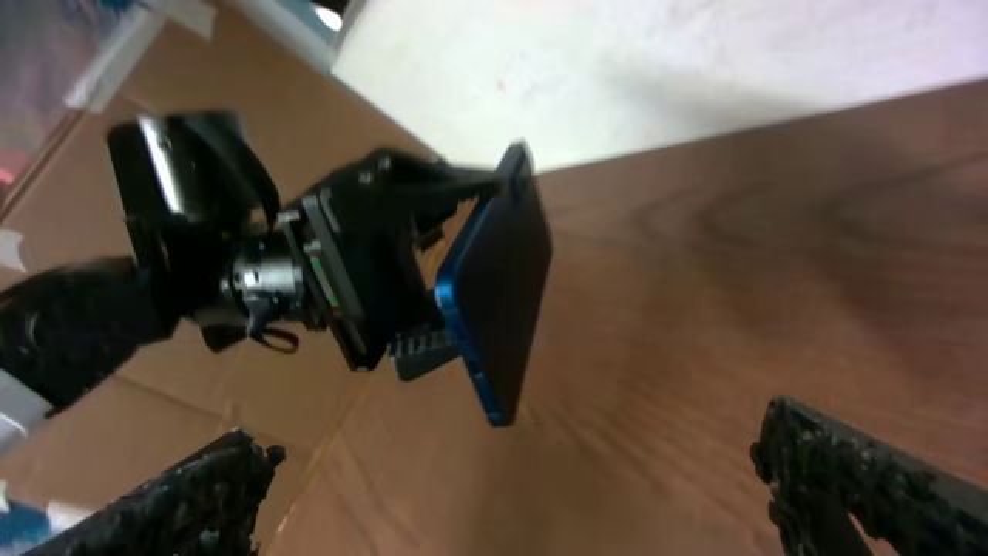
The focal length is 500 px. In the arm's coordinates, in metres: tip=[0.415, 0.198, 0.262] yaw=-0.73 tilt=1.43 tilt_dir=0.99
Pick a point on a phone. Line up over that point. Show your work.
Phone: pixel (496, 263)
Spot straight below the gripper: below the image
Gap right in the image ≈ -0.025 m
Gap up in the image ≈ 0.118 m
Image right, in the arm's axes = (cos(yaw), sin(yaw)) = (cos(-0.73), sin(-0.73)) = (0.745, -0.667)
Image up, in the arm's axes = (-sin(yaw), cos(yaw)) = (0.667, 0.745)
Move = gap right × image right + gap up × image up = -0.025 × (0.745, -0.667) + 0.118 × (0.667, 0.745) = (0.060, 0.105) m
Goal = tip + move = (0.415, 0.198) + (0.060, 0.105) = (0.475, 0.303) m
Length of the move = √(0.060² + 0.105²) = 0.121 m
Lined up already (within 0.02 m)? 0.121 ≥ 0.02, so no
